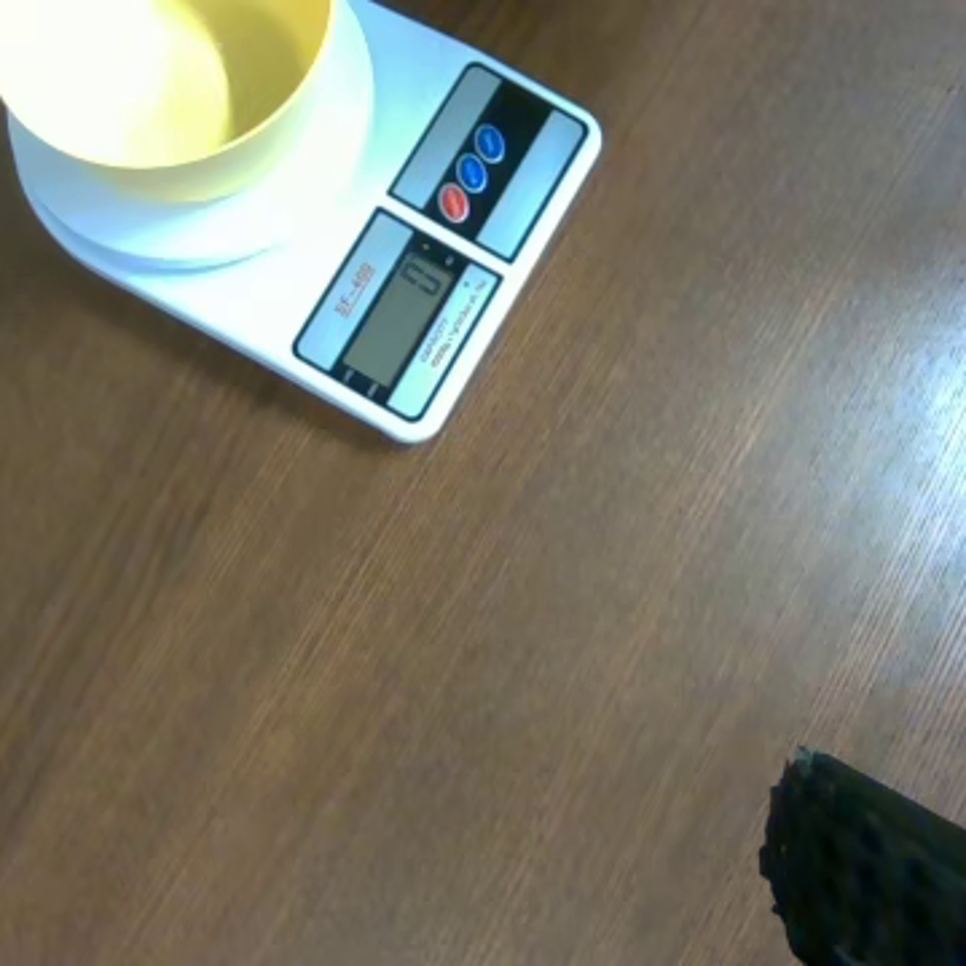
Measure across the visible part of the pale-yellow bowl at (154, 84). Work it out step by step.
Real span ~ 9.9 cm
Opposite edges: (4, 100), (307, 100)
Span in pixels = 307 - 4 = 303 px
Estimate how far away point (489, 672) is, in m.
0.319
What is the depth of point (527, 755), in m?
0.312
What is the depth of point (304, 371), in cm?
32.5
